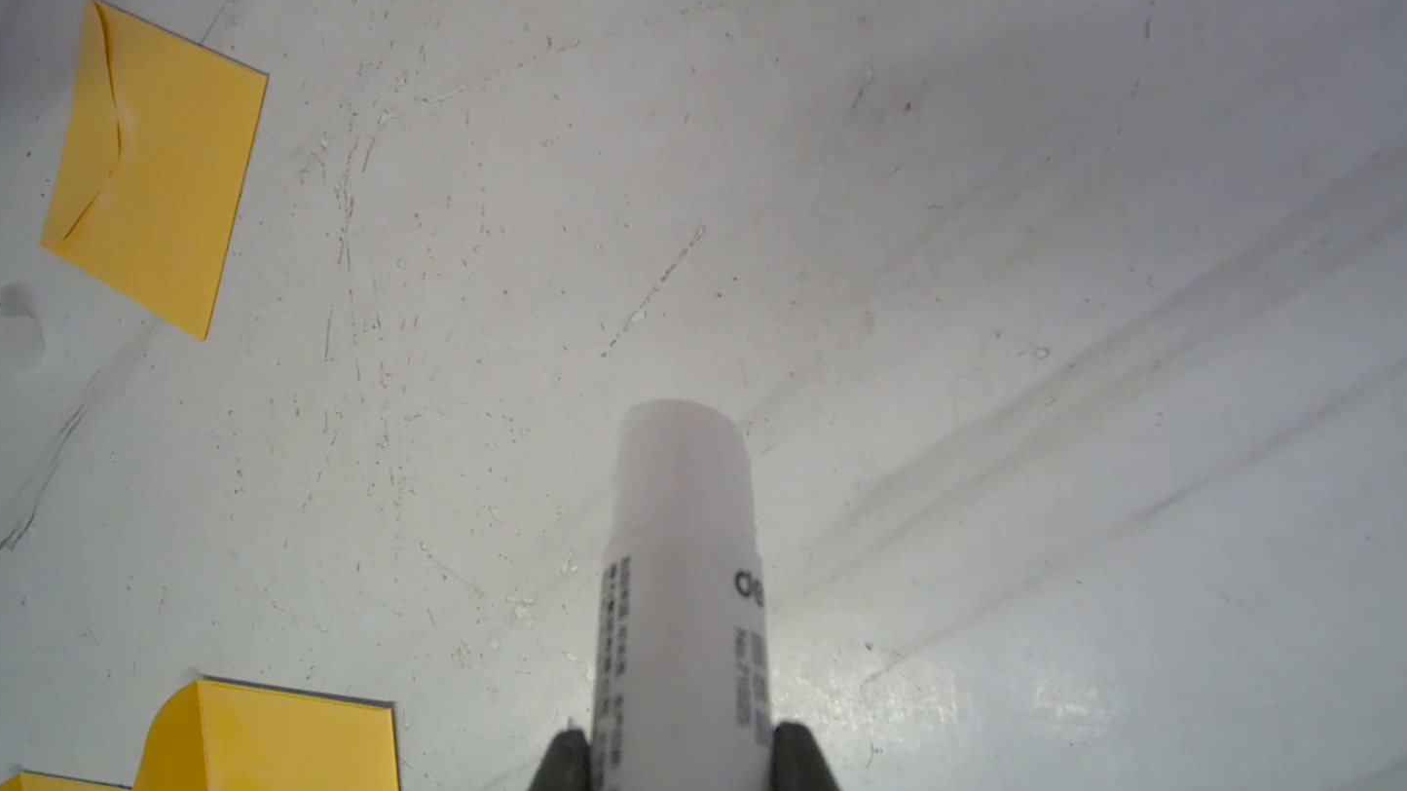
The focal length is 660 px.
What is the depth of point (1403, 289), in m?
0.163
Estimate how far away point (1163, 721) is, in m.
0.186
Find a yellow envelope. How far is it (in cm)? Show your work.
Position in the image: (164, 101)
Edges: (118, 289), (178, 37)
Size in the image = √((178 - 118)² + (289 - 37)²) = 259 px
Real size ≈ 10.9 cm
Depth = focal length × real size / size in the image = 660 × 10.9 / 259 = 27.8 cm
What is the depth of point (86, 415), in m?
0.317
